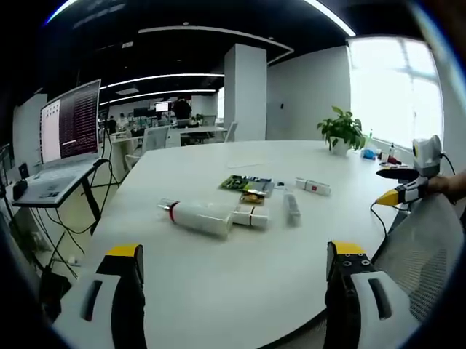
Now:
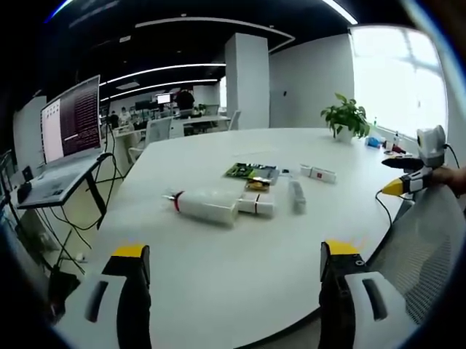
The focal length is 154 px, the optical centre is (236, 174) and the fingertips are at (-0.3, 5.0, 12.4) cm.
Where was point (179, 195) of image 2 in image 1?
[174, 206]
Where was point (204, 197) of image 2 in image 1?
[199, 208]
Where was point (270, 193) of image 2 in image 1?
[265, 206]
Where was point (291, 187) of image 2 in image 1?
[286, 200]
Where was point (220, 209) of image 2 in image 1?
[214, 221]
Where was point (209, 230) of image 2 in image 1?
[203, 241]
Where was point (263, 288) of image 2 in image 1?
[259, 298]
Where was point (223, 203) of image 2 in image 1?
[217, 215]
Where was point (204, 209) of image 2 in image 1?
[198, 220]
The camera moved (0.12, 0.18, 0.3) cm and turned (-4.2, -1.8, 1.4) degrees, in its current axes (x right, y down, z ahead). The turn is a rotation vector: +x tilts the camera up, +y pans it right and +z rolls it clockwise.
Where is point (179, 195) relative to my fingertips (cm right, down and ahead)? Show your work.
In image 1: (174, 206)
Lens distortion: small
Without the rotation = (174, 206) rotated by (4.2, 1.8, -1.4) degrees = (181, 195)
Shift in x = 181 - 179 = 2 px, too small to triangulate
Depth ≈ 30.6 cm
Right of the camera ≈ -11.9 cm
Down from the camera ≈ 4.6 cm
Offset = (right, down, depth) - fingertips = (-11.9, 4.6, 30.6) - (-0.3, 5.0, 12.4) = (-11.6, -0.4, 18.2) cm
Would closing now pinch that exact spot? no
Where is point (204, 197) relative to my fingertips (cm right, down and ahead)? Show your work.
In image 1: (199, 208)
Lens distortion: small
Without the rotation = (199, 208) rotated by (4.2, 1.8, -1.4) degrees = (205, 197)
Shift in x = 205 - 204 = 1 px, too small to triangulate
Depth ≈ 30.1 cm
Right of the camera = (x - centre x) * depth / focal length = (204 - 236) * 30.1 / 154 = -6.3 cm
Down from the camera = (y - centre y) * depth / focal length = (197 - 174) * 30.1 / 154 = 4.5 cm
Offset = (right, down, depth) - fingertips = (-6.3, 4.5, 30.1) - (-0.3, 5.0, 12.4) = (-6.0, -0.5, 17.7) cm
Would closing now pinch that exact spot? no
